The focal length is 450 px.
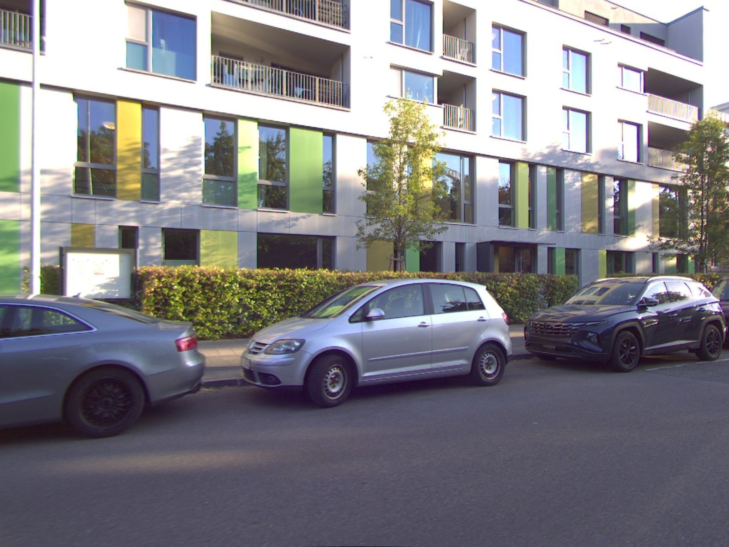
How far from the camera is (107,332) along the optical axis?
14.7 ft

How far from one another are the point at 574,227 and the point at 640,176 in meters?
5.85

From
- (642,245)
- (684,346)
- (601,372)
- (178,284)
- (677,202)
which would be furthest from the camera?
(642,245)

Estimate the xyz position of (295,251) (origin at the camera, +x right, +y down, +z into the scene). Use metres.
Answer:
(-7.96, -2.40, 51.27)

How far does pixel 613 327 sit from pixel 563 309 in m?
0.89

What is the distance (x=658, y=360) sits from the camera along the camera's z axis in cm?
865

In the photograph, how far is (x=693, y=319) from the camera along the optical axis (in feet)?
28.7

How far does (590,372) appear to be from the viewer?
24.6 ft

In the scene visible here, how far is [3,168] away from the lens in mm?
12364

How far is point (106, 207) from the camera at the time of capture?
43.9 ft

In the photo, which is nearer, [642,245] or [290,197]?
[290,197]

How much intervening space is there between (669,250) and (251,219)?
2105 centimetres

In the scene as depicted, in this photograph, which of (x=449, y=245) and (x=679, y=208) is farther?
(x=679, y=208)

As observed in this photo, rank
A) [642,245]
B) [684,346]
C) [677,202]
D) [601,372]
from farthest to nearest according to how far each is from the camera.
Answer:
[642,245] > [677,202] > [684,346] > [601,372]

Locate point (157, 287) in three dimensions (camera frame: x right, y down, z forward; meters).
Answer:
(-4.96, 0.32, 10.73)

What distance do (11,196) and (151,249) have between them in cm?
375

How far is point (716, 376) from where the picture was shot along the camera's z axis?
23.1 ft

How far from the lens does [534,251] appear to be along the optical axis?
21.2m

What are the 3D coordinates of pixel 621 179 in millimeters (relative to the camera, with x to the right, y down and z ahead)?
(13827, -4868, 24247)

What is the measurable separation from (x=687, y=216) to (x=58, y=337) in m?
26.9

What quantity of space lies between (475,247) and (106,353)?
16.8 meters

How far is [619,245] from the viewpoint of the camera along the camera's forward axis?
2394cm

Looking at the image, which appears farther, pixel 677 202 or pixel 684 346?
pixel 677 202
